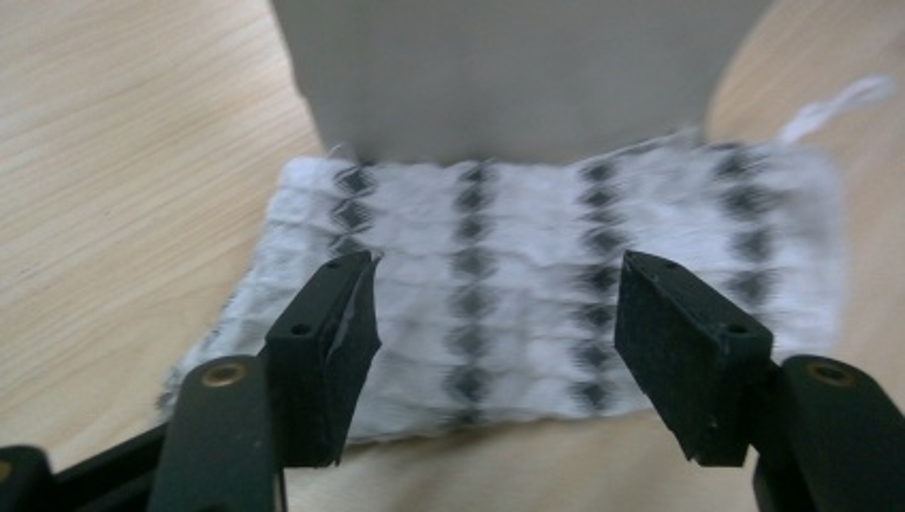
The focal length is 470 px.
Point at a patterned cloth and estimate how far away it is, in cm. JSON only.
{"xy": [534, 289], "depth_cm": 11.2}
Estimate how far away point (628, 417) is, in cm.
12.9
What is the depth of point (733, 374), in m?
0.064
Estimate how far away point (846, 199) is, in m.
0.165
